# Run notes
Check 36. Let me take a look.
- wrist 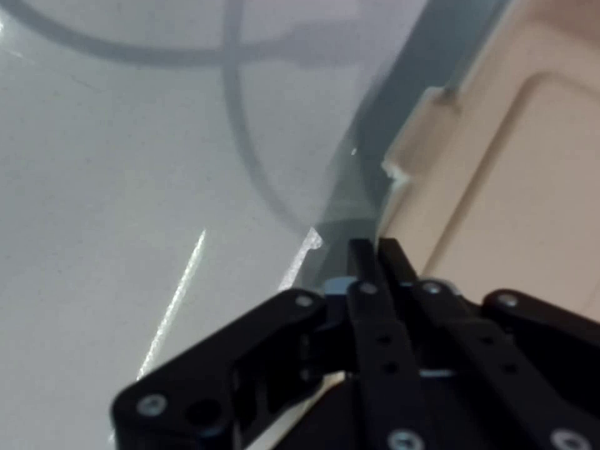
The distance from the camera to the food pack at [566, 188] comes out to twenty centimetres.
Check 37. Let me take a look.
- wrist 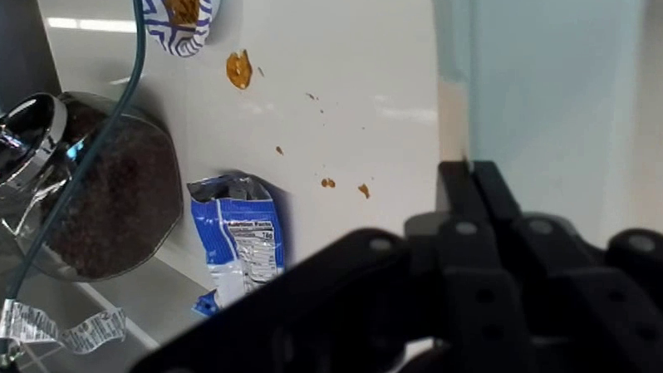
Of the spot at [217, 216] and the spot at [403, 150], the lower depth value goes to the spot at [403, 150].
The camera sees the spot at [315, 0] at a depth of forty-seven centimetres.
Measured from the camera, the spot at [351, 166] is fifty-one centimetres away.
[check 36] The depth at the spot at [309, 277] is twenty centimetres.
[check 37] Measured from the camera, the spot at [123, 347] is seventy-four centimetres away.
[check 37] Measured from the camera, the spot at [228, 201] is sixty centimetres away.
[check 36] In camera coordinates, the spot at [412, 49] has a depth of seventeen centimetres.
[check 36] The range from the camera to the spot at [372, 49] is seventeen centimetres.
